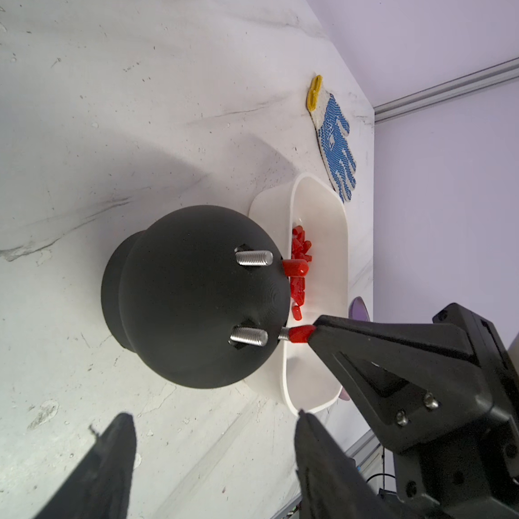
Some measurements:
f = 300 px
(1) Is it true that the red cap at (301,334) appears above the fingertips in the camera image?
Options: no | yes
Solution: yes
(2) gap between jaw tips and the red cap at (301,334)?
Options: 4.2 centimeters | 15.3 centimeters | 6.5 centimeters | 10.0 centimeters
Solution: 10.0 centimeters
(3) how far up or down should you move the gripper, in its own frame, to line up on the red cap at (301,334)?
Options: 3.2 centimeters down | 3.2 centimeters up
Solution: 3.2 centimeters down
